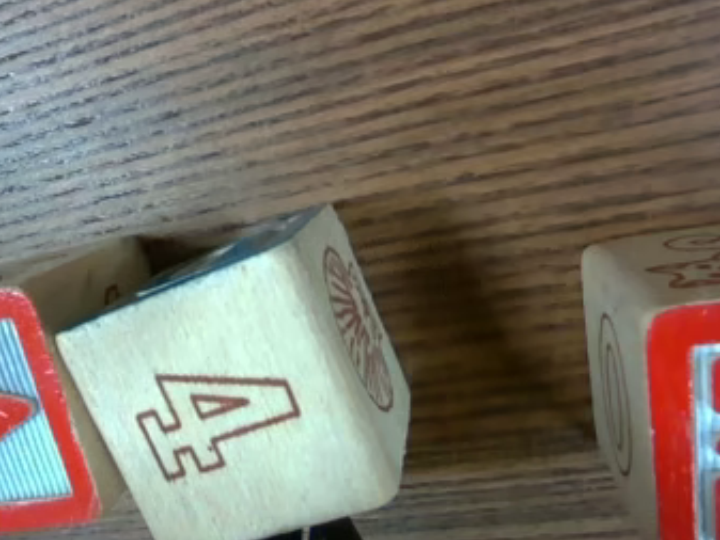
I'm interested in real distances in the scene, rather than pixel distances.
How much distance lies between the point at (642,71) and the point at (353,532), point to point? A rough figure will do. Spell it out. Sixty-six millimetres
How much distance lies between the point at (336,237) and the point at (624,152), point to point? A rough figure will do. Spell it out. Thirty-eight millimetres
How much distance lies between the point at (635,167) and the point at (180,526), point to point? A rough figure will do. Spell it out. Seventy millimetres
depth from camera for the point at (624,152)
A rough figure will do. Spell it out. Ninety millimetres
